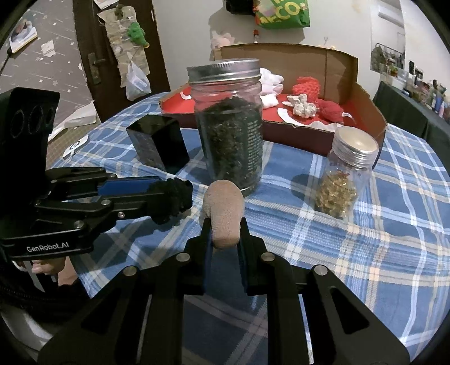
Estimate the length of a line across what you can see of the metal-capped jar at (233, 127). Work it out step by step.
True size ≈ 5.2 cm
Edges: (198, 130), (261, 125)
Apparent size = √((261 - 198)² + (130 - 125)²) = 63 px
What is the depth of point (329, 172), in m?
0.128
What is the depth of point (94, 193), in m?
0.128
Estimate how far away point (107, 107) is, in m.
1.024
